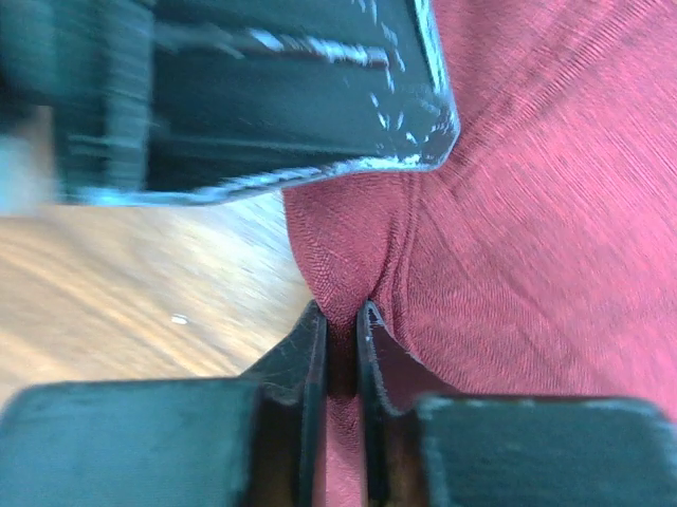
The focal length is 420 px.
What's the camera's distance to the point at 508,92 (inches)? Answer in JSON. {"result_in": 4.6}
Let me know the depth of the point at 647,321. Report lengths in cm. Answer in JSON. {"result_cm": 13.9}
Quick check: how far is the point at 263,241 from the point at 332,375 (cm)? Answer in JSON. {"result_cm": 5.1}
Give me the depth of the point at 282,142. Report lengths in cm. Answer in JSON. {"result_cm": 7.4}
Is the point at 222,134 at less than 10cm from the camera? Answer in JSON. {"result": true}
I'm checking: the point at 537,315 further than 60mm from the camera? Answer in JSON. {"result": true}
